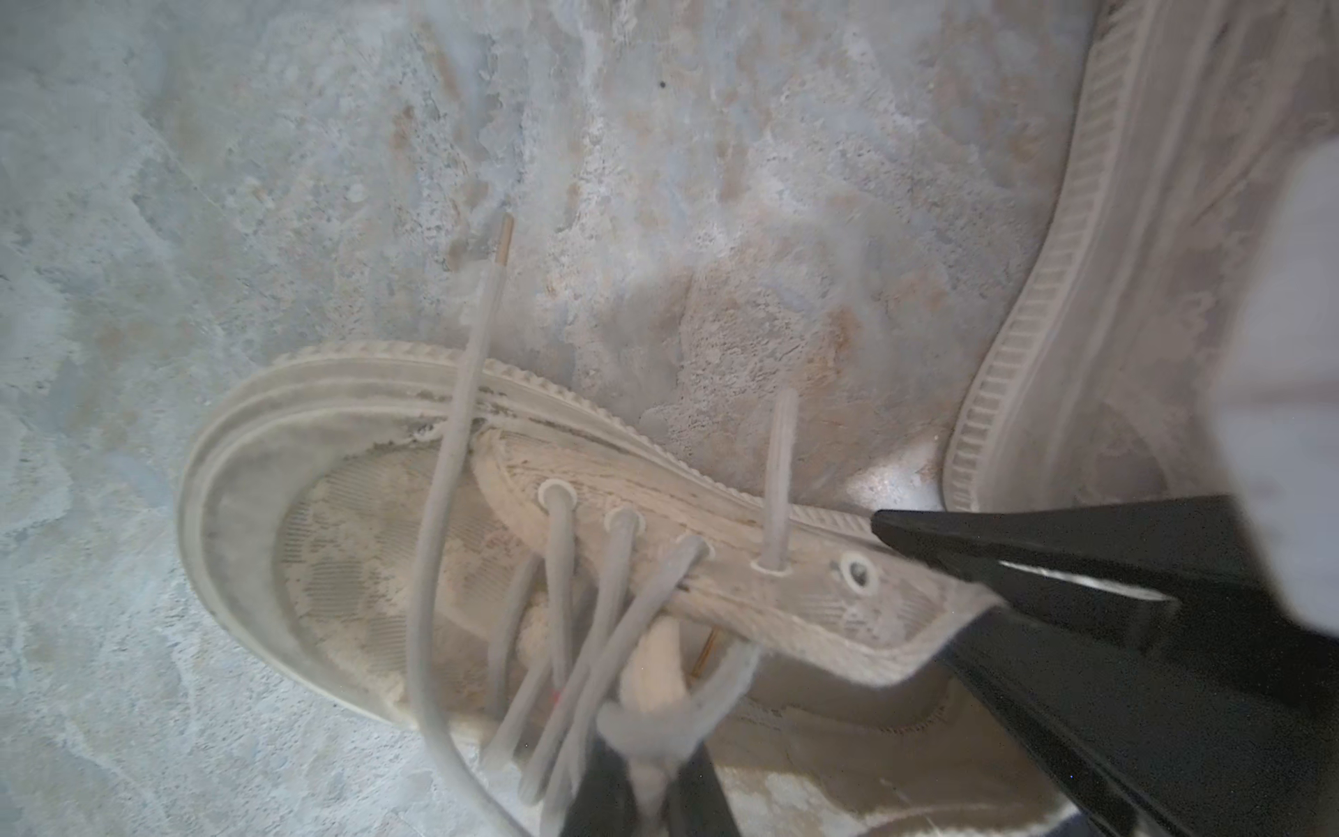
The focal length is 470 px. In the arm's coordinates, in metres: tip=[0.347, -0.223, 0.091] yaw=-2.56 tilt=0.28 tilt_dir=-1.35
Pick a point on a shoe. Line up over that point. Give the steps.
Shoe: at (314, 455)
Spot straight below the gripper: (628, 543)
Gap right in the image ≈ -0.085 m
Gap up in the image ≈ 0.039 m
Image right, in the arm's axes = (cos(yaw), sin(yaw)) = (cos(-2.56), sin(-2.56)) = (-0.836, -0.549)
Image up, in the arm's axes = (-sin(yaw), cos(yaw)) = (0.549, -0.836)
Move = gap right × image right + gap up × image up = -0.085 × (-0.836, -0.549) + 0.039 × (0.549, -0.836) = (0.092, 0.014) m
New position = tip + move = (0.347, -0.223) + (0.092, 0.014) = (0.439, -0.209) m
Length of the move = √(0.092² + 0.014²) = 0.093 m
Already lined up (within 0.02 m)? 0.093 ≥ 0.02, so no
